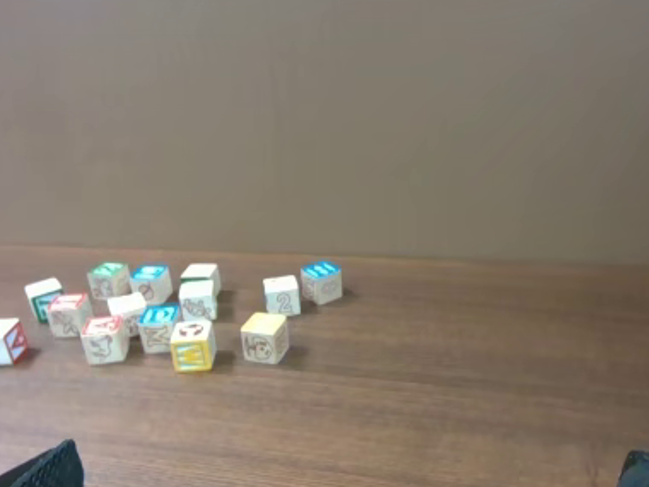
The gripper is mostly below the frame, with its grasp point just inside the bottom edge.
Gripper needs to go left or right to reach the white wooden cube at (106, 342)?
left
How far forward is the white wooden cube at (106, 342), measured from the fingertips along where the gripper points? (Unit: centimeters)
32.4 cm
